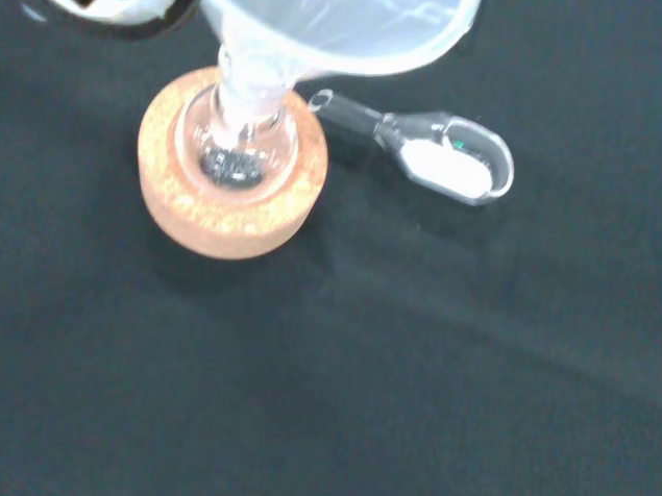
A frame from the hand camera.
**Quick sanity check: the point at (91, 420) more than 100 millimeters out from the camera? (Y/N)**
Y.

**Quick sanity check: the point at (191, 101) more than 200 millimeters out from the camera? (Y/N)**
Y.

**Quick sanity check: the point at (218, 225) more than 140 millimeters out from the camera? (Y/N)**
Y.

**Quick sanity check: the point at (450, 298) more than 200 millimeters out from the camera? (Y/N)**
Y.

